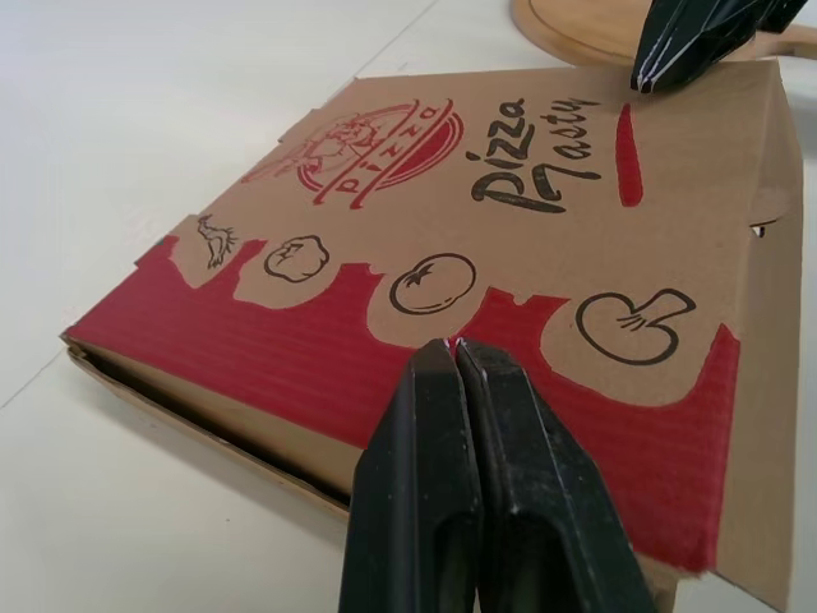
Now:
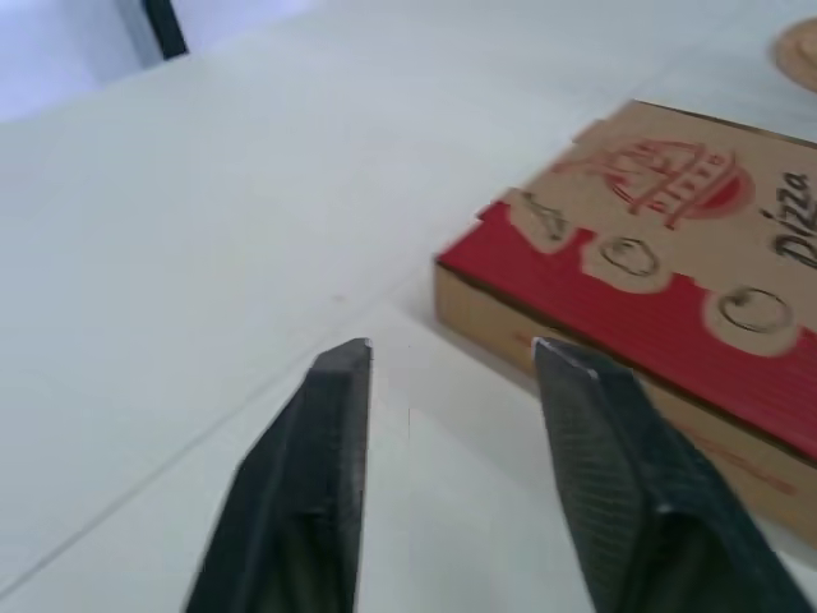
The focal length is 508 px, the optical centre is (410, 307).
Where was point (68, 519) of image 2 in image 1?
out of view
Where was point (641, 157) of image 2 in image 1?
[346, 136]
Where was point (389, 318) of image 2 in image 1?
[33, 408]
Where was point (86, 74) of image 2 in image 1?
out of view
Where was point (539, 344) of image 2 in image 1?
on the gripper
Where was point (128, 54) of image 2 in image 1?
out of view
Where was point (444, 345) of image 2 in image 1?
[110, 431]
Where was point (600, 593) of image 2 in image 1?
on the gripper
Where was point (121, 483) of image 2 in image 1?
out of view
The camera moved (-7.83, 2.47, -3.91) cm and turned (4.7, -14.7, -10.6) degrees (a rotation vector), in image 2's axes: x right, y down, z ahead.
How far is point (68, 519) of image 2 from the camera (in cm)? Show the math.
Same point in image 1: out of view, so can't triangulate
Depth by eye ≈ 17.6 cm
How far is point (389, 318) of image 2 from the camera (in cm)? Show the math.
Same point in image 1: (33, 408)
Lens distortion: small
Without the rotation = (33, 408) rotated by (-4.7, 14.7, 10.6) degrees = (189, 383)
Shift in x = 189 - 389 = -200 px
Pixels from centre = 189 - 410 = -221 px
Depth = (focal length × move right - pixels from centre × move ahead) / shift = (508 × (-7.83) - (-221) × (-3.91)) / (-200) = (-3977.64 - 864.11) / (-200) = -4841.75 / (-200) = 24.2 cm
